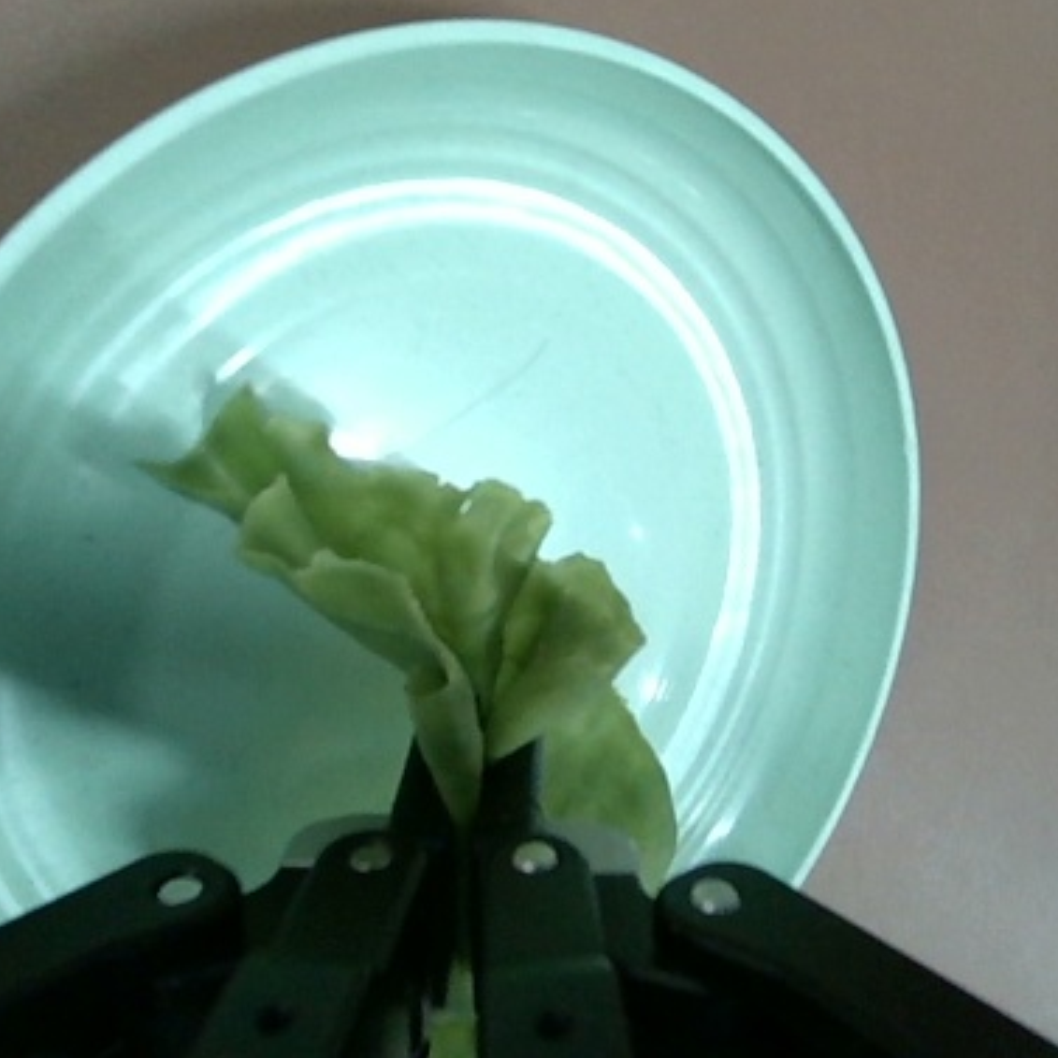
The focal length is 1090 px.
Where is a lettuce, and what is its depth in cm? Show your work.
Pixel: (436, 585)
Endpoints: (254, 384), (671, 851)
Size in the image = √((671 - 254)² + (851 - 384)²) = 626 px
True size ≈ 9.2 cm
Depth = focal length × true size / size in the image = 1090 × 9.2 / 626 = 16.0 cm
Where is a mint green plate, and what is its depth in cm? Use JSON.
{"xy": [767, 360], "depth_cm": 21.5}
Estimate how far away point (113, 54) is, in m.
0.152
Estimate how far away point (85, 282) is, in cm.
13.9
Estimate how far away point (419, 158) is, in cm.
16.4
